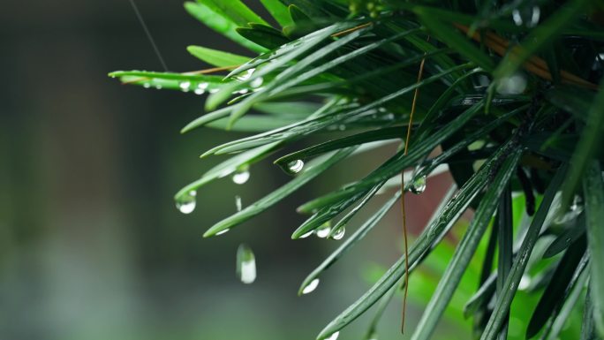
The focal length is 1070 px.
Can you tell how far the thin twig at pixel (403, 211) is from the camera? 204 mm.
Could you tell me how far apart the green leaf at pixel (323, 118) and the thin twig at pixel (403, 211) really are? 25 mm.
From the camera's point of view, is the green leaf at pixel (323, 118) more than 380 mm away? No.
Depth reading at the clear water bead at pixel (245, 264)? 232 mm.
